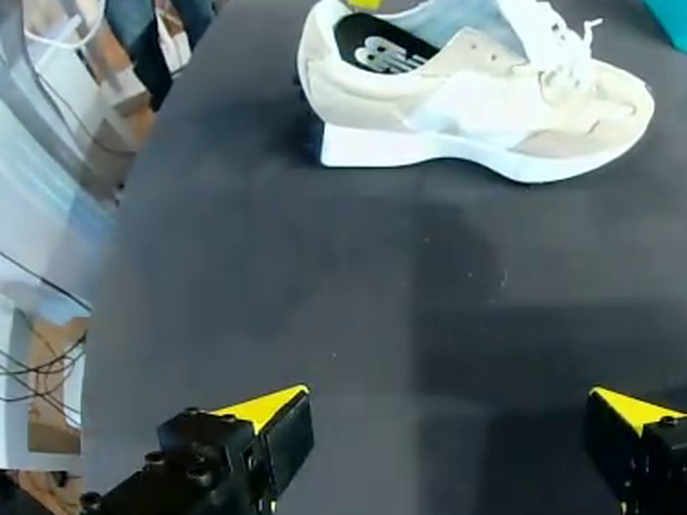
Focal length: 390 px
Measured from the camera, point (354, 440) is 22.8cm away.
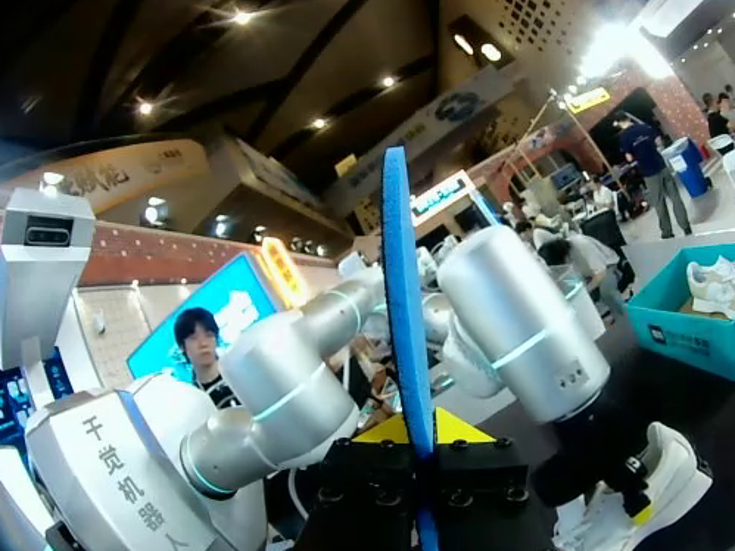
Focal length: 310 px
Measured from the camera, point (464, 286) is 26.2cm away.
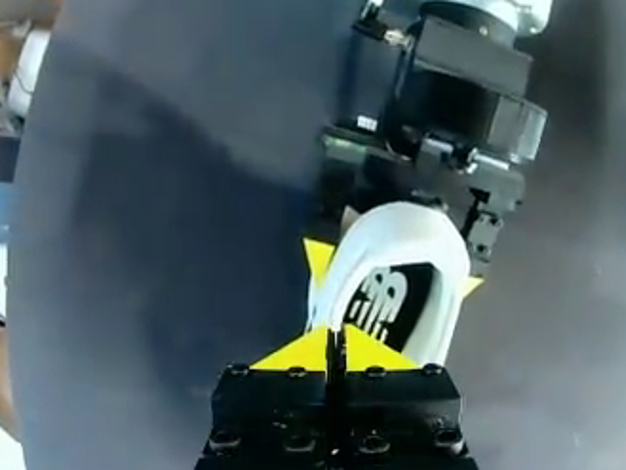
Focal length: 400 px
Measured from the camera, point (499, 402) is 30.8cm away.
